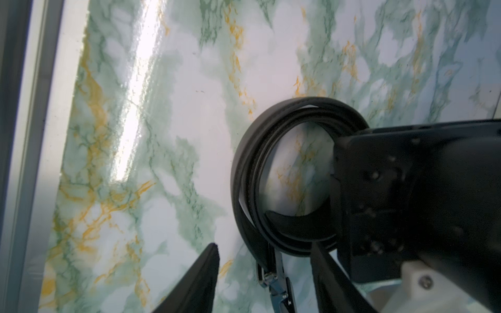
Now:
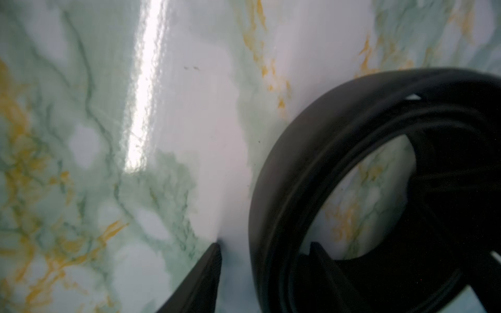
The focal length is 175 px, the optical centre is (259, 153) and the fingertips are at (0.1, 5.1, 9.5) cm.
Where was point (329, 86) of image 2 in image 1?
[278, 102]
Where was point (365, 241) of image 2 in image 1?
[308, 203]
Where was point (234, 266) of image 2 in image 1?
[221, 217]
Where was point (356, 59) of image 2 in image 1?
[292, 88]
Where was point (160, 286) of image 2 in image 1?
[171, 229]
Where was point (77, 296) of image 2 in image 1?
[116, 234]
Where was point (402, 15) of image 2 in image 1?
[316, 66]
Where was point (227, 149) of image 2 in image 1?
[218, 137]
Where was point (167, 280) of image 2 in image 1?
[176, 225]
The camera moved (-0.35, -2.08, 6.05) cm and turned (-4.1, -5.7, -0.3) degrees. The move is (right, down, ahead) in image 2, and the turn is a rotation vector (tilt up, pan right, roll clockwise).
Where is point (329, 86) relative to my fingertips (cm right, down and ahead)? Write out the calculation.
Same point in image 1: (278, 102)
Lens distortion: small
Corrected for the turn = (278, 102) rotated by (4.1, 5.7, 0.3) degrees = (297, 87)
Disparity in x = 297 - 329 = -32 px
Pixels from centre = 297 - 259 = 38 px
Depth = (focal length · move right - pixels from centre · move ahead) / disparity = (175 · (-0.35) - 38 · 6.05) / (-32) = (-61.25 - 229.9) / (-32) = -291.15 / (-32) = 9.1 cm
Right of the camera ≈ 3.6 cm
Down from the camera ≈ -3.2 cm
Offset = (right, down, depth) - fingertips = (3.6, -3.2, 9.1) - (0.1, 5.1, 9.5) = (3.5, -8.3, -0.4) cm
Between the fingers? no
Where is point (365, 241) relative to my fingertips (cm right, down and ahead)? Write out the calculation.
Same point in image 1: (308, 203)
Lens distortion: small
Corrected for the turn = (308, 203) rotated by (4.1, 5.7, 0.3) degrees = (326, 191)
Disparity in y = 191 - 241 = -50 px
Pixels from centre = 191 - 153 = 38 px
Depth = (focal length · move down - pixels from centre · move ahead) / disparity = (175 · (-2.08) - 38 · 6.05) / (-50) = (-364 - 229.9) / (-50) = -593.9 / (-50) = 11.9 cm
Right of the camera ≈ 7.2 cm
Down from the camera ≈ 5.6 cm
Offset = (right, down, depth) - fingertips = (7.2, 5.6, 11.9) - (0.1, 5.1, 9.5) = (7.1, 0.5, 2.4) cm
Between the fingers? no
